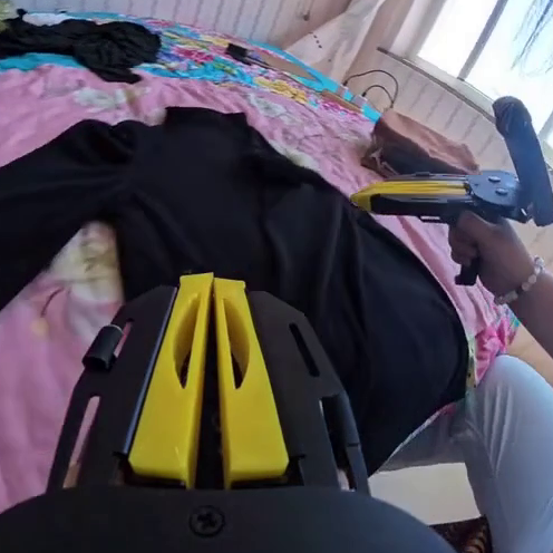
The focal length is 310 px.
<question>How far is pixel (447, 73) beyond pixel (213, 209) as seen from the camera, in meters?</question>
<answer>1.385</answer>
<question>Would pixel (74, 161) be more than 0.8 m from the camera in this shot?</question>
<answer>no</answer>
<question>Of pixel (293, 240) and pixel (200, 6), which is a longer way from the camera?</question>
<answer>pixel (200, 6)</answer>
